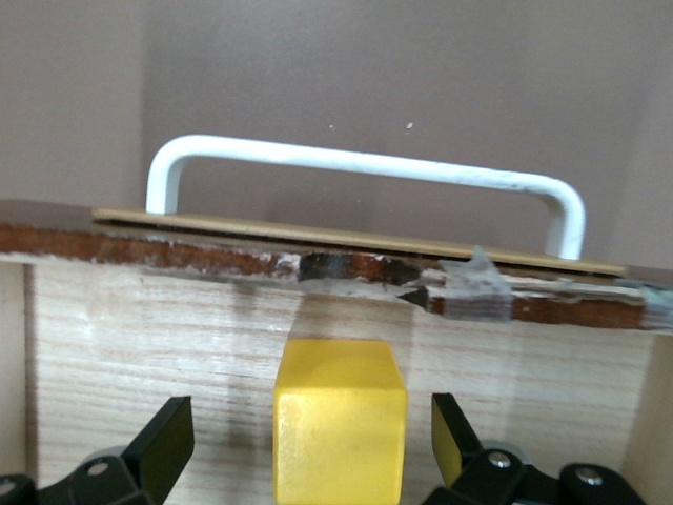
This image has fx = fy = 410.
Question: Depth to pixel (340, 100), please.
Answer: 28.0 cm

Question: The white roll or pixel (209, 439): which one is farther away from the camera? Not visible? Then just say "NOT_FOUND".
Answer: NOT_FOUND

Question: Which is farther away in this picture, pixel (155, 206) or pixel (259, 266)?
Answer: pixel (155, 206)

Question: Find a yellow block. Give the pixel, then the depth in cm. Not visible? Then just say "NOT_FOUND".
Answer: (339, 435), 14.8 cm

